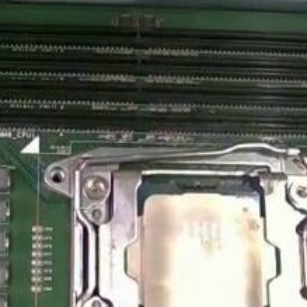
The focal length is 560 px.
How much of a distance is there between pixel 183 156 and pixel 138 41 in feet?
0.143

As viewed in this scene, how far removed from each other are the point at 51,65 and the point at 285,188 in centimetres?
9.1

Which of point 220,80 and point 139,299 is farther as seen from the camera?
point 220,80

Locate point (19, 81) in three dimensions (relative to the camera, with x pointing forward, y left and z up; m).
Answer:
(0.189, 0.047, 0.025)

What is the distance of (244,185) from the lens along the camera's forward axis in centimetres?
19.5

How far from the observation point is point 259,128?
203mm

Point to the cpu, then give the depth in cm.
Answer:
(204,262), 18.4 cm

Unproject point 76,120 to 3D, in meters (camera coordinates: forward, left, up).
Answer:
(0.191, 0.027, 0.012)

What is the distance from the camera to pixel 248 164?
199 mm

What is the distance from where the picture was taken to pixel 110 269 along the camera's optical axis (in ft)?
0.589

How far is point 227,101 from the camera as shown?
20.3cm

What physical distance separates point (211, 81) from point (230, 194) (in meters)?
0.042

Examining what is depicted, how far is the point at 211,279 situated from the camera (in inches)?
7.21

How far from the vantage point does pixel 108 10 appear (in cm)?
20.5

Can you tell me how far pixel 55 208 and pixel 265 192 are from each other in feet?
0.234

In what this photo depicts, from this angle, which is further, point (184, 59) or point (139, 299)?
point (184, 59)

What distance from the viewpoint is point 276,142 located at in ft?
0.677
